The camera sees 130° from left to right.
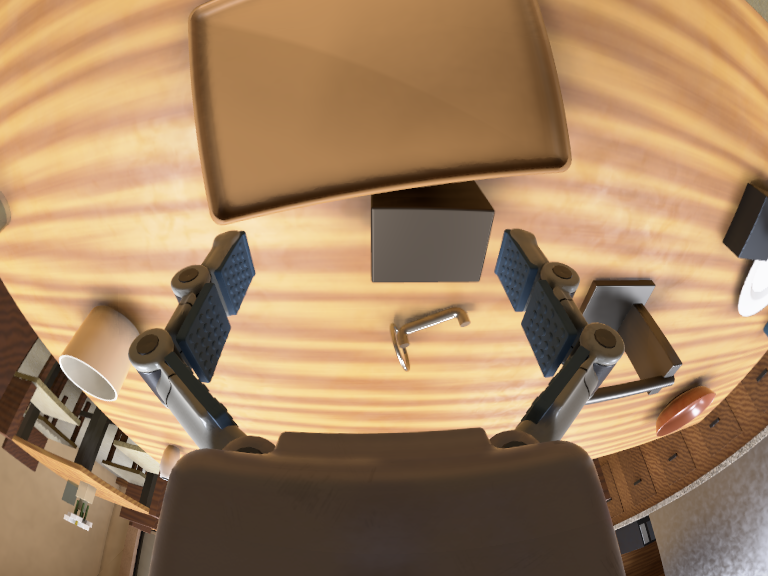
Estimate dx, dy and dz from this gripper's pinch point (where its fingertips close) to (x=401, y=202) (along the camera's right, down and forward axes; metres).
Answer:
(0.015, -0.037, 0.069)

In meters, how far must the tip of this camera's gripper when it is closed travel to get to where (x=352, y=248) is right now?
0.179

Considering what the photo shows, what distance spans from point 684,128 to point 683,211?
10.8 centimetres

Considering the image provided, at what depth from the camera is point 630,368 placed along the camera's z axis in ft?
1.600

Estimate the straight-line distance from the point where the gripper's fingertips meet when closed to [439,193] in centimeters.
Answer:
10.3

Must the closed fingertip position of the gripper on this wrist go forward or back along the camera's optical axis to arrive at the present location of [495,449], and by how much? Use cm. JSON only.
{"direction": "back", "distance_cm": 8.7}

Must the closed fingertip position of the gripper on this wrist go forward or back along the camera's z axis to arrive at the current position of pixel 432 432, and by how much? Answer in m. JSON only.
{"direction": "back", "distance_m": 0.083}

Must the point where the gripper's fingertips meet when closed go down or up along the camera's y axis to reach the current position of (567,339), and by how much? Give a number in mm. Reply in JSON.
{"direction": "down", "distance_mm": 31}

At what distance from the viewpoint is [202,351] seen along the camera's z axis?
9.4 cm

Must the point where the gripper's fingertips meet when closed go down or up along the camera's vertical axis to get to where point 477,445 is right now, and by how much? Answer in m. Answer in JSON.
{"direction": "down", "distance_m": 0.044}

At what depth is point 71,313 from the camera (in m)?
0.359

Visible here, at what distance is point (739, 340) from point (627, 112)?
758 millimetres

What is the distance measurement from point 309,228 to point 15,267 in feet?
1.640

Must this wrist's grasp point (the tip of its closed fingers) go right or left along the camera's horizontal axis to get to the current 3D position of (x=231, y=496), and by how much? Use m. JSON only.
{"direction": "left", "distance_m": 0.019}

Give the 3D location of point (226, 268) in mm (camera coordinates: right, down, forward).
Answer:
(-56, -7, 112)

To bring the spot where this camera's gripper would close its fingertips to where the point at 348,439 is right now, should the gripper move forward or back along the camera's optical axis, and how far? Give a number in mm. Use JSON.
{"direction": "back", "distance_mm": 84}

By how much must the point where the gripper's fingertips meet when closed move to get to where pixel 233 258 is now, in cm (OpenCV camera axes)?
(-5.3, 0.5, -2.2)

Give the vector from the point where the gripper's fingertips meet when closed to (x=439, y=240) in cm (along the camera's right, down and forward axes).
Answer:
(4.0, -1.5, 8.0)

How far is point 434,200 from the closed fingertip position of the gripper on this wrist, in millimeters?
91

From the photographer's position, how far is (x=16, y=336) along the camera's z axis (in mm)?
581
